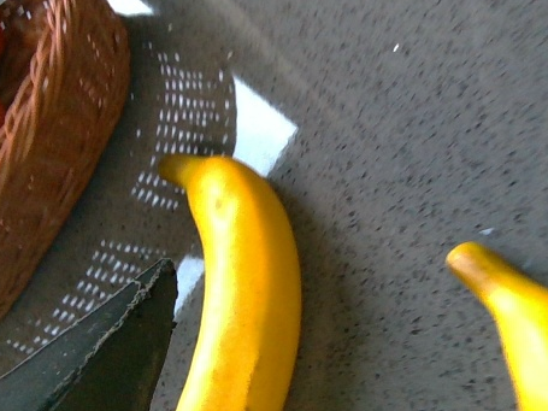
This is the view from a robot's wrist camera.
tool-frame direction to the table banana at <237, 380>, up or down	Down.
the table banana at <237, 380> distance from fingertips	10.9 cm.
